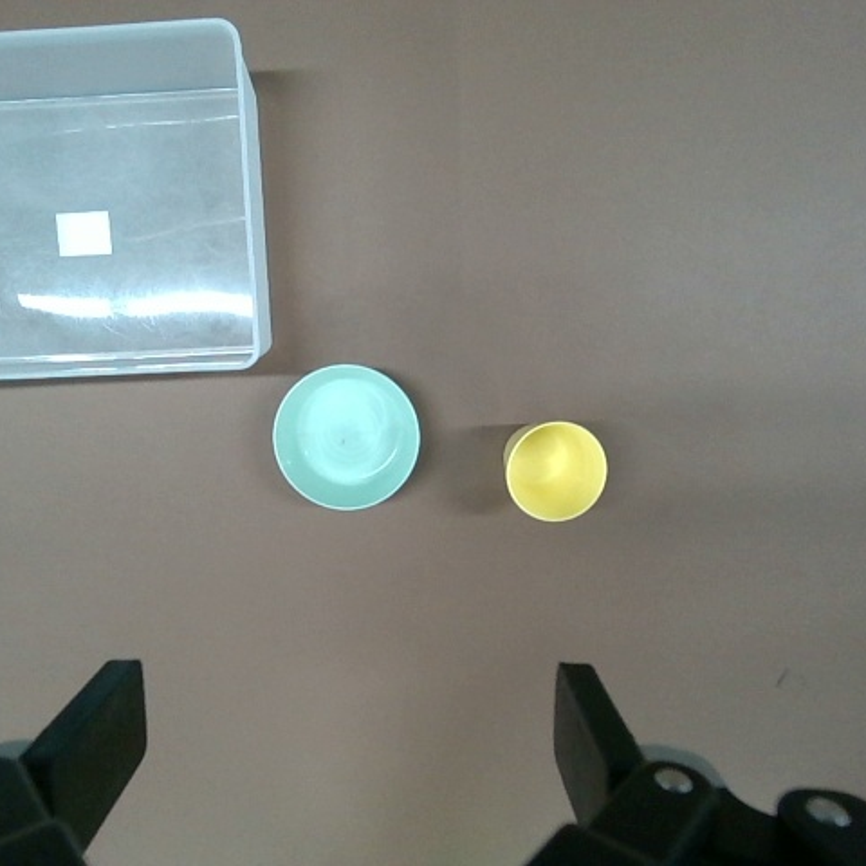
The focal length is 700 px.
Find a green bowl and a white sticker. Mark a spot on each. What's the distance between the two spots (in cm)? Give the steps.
Green bowl: pixel (345, 433), depth ≈ 61.4 cm
White sticker: pixel (85, 233), depth ≈ 59.4 cm
Difference in the image plane ≈ 28.0 cm
Depth difference = 61.4 - 59.4 = 2.0 cm
Straight-line distance = sqrt(difference in the image plane^2 + depth difference^2) = sqrt(28.0^2 + 2.0^2) = 28.1 cm
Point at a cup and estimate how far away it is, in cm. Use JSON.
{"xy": [554, 460], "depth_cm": 59.9}
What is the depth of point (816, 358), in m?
0.598
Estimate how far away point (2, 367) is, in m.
0.611
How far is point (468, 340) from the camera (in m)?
0.602
